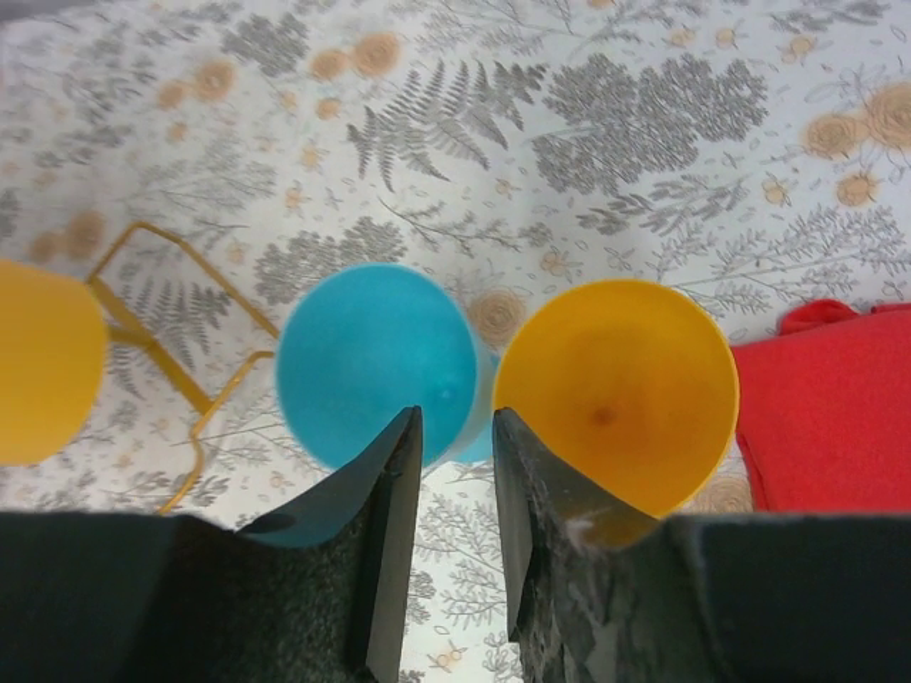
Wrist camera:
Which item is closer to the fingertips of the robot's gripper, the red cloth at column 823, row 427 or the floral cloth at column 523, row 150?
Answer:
red cloth
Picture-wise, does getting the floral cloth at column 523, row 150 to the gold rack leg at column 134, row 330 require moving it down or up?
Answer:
down
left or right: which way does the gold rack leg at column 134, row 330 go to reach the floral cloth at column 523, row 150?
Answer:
right
